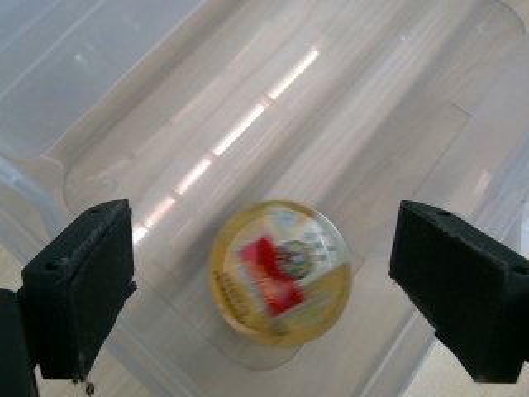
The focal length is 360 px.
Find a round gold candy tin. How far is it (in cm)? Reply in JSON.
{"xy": [278, 260], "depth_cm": 18.1}
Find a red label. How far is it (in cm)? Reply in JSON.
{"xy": [278, 290], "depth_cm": 17.7}
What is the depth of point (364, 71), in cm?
24.3
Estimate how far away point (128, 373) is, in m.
0.19
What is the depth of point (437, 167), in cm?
22.4
